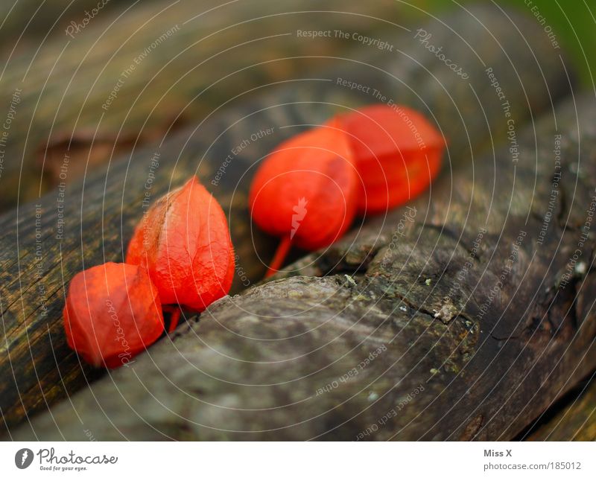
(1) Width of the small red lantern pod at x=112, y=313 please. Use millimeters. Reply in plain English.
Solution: That'd be about 36 mm.
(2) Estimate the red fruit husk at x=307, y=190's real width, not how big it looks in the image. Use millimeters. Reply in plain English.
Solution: Around 41 mm across.
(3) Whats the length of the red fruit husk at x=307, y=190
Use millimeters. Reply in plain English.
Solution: Roughly 61 mm at its longest.
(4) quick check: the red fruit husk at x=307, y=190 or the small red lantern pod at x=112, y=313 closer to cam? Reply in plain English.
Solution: Pretty sure it's the small red lantern pod.
